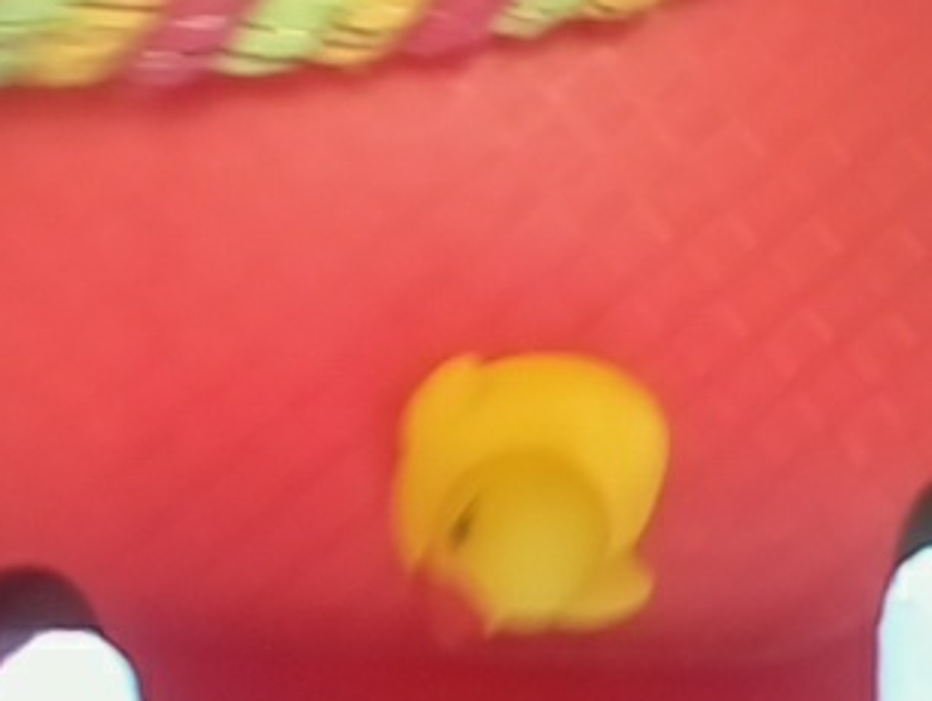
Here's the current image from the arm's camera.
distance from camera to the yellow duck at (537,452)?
Around 11.2 centimetres
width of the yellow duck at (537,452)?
Around 3.1 centimetres
